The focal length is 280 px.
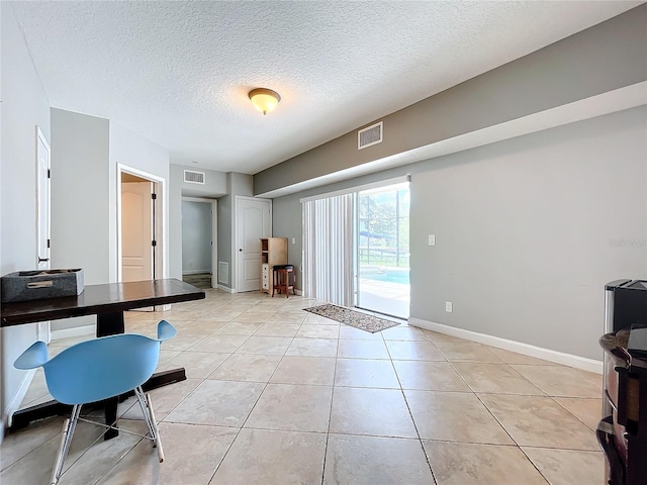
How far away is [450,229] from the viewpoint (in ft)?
10.8

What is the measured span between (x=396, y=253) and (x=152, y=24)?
21.0 ft

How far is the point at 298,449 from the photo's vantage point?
154 cm

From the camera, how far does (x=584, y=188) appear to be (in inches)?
93.6

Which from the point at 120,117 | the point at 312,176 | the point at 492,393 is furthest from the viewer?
the point at 312,176

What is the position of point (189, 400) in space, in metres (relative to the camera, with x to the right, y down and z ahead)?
(-0.98, 1.16, 2.01)

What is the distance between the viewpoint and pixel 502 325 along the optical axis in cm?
290

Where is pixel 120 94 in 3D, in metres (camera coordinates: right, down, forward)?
(-2.06, -1.51, 2.80)

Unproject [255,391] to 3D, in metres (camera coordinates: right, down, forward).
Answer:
(-0.53, 1.15, 2.12)

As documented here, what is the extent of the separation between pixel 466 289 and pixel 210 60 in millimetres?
3399

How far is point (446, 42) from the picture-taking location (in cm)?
204

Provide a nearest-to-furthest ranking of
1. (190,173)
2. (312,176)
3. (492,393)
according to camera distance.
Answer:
1. (492,393)
2. (312,176)
3. (190,173)

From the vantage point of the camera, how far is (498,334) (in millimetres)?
2926

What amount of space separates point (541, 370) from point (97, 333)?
347cm

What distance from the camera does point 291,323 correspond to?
383 centimetres

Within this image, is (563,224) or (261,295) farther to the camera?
(261,295)

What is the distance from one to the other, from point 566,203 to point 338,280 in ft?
10.8

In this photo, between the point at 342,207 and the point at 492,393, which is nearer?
the point at 492,393

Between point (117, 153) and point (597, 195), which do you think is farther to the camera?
point (117, 153)

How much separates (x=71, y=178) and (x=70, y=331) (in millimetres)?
1818

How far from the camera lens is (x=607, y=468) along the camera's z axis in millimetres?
1040

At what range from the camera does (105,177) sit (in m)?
3.42

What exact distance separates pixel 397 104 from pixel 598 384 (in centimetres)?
307
